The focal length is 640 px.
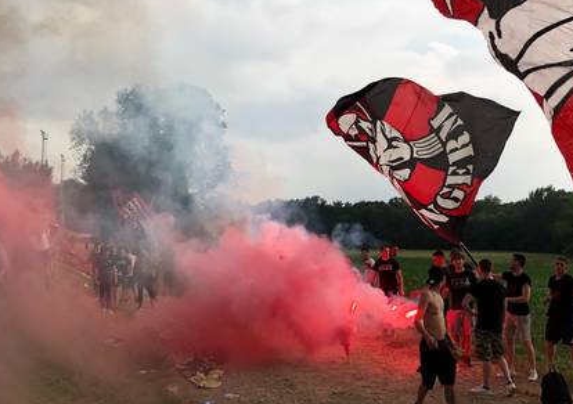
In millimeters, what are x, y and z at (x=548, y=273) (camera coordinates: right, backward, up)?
(17285, -42149, -4686)

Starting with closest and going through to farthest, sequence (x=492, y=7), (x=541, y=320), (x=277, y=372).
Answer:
(x=492, y=7) < (x=277, y=372) < (x=541, y=320)

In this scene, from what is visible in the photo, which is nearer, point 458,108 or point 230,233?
point 458,108

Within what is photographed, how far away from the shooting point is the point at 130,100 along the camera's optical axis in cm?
2730

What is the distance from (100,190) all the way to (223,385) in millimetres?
20010

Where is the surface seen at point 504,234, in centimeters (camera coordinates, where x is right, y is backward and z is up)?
(2618, -7667, -389)

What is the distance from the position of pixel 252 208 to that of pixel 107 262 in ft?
15.3

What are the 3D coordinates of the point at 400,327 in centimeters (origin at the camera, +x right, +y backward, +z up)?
(265, -1496, -290)

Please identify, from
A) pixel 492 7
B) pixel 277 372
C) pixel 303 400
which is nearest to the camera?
pixel 492 7

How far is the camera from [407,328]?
15.4 meters

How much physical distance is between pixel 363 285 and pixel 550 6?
982 centimetres

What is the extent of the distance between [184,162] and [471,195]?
52.4ft

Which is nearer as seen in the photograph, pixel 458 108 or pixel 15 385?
pixel 15 385

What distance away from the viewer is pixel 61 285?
1795 centimetres

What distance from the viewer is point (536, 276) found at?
39.4 metres

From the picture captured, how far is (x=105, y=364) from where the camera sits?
10.9 meters

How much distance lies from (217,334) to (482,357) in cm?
515

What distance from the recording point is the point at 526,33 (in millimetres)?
5460

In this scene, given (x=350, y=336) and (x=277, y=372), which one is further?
(x=350, y=336)

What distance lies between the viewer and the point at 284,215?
714 inches

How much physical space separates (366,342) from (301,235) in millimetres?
2804

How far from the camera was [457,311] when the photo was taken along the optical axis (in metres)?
11.9

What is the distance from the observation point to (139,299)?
1797 centimetres
